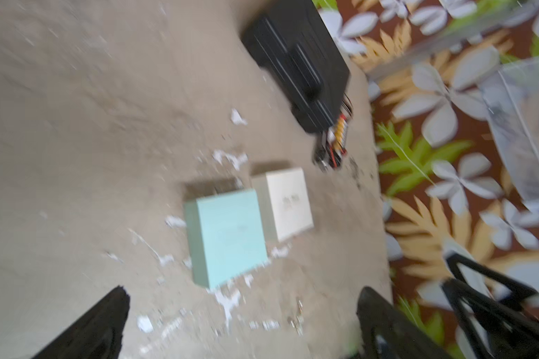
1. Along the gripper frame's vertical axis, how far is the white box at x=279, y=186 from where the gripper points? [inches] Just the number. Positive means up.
-3.6
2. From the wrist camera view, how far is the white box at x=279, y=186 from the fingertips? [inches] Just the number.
10.3
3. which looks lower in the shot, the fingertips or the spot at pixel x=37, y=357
the spot at pixel x=37, y=357
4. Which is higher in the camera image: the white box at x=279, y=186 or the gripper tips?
the white box at x=279, y=186
